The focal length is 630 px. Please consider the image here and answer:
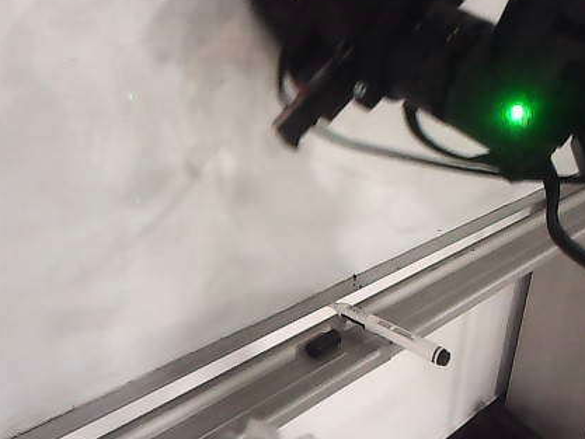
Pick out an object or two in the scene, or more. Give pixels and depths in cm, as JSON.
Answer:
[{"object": "whiteboard", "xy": [37, 147], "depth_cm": 35.9}, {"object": "small black cap", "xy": [321, 342], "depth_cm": 58.0}, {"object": "ledge", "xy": [261, 377], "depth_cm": 54.6}, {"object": "marker", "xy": [392, 334], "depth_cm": 56.9}]

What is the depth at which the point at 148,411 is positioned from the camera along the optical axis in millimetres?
496

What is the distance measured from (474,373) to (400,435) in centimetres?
30.6

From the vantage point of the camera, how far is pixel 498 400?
1.868 m

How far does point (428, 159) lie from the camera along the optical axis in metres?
0.628

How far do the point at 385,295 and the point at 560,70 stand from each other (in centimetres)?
40.1

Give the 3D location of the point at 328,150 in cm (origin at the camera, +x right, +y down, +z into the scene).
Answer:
(3.0, -5.7, 52.8)

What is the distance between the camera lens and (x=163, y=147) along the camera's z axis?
1.363ft

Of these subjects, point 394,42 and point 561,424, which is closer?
point 394,42

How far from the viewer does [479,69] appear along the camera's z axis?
11.77 inches

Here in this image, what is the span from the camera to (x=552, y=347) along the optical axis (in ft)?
5.499

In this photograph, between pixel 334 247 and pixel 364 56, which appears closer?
pixel 364 56

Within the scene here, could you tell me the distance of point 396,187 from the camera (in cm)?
61.8

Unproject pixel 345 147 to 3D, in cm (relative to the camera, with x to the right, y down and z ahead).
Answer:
(4.5, -6.1, 54.0)

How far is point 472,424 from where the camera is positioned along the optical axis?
183.6 centimetres

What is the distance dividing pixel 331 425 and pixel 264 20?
1006mm

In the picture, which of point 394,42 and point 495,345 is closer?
point 394,42

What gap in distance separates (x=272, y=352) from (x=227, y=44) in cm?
27.9
